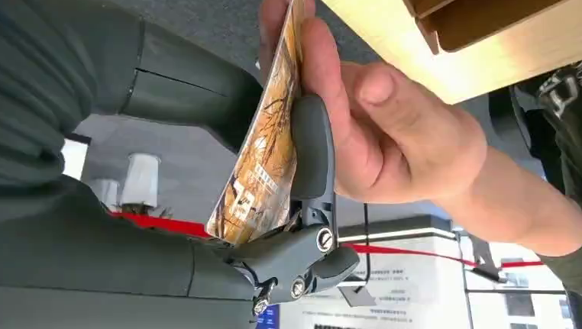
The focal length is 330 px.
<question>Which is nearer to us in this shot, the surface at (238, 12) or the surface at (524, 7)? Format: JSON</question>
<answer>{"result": "surface at (524, 7)"}</answer>
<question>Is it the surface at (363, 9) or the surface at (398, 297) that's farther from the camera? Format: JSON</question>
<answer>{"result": "surface at (398, 297)"}</answer>
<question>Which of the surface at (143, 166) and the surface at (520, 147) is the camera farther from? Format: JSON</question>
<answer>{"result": "surface at (143, 166)"}</answer>
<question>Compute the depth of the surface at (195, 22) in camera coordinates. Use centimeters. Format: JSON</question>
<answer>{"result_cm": 138}</answer>
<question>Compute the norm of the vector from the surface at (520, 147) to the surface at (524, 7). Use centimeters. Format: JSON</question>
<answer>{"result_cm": 82}</answer>
